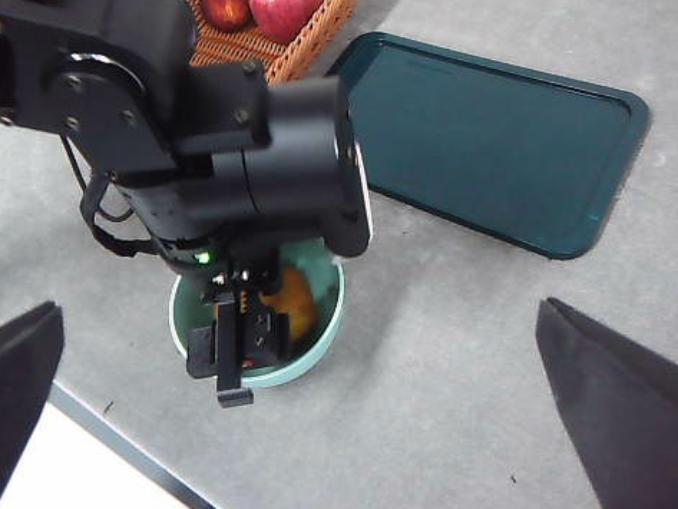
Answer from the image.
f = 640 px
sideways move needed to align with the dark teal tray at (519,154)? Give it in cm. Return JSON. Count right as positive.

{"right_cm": 17.3}

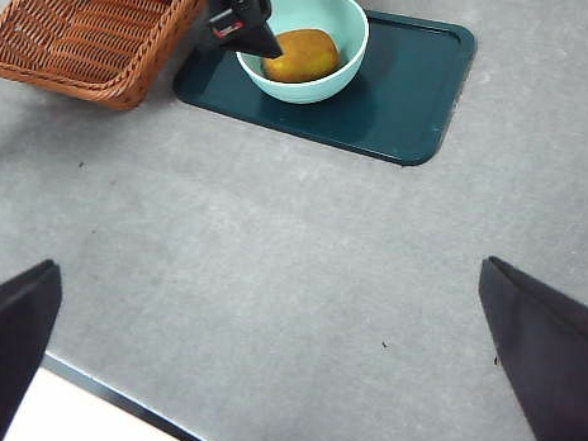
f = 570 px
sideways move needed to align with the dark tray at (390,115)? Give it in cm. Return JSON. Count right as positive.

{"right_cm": 10.8}

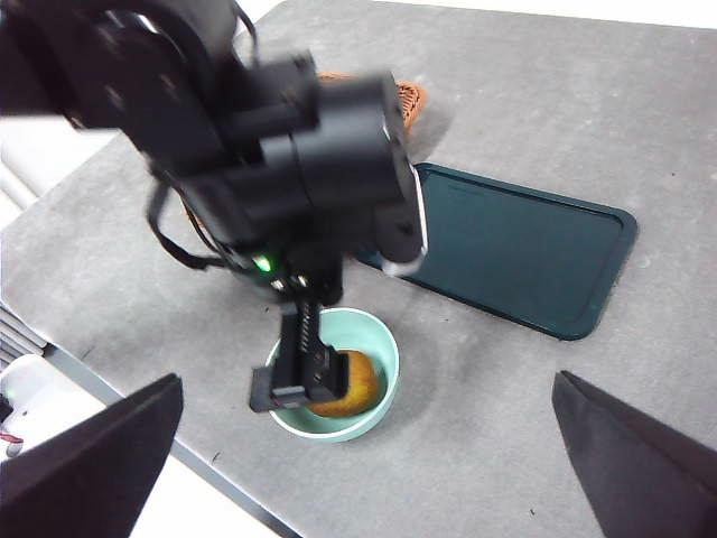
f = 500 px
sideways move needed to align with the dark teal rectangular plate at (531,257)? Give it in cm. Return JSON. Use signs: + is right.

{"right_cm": 16.6}

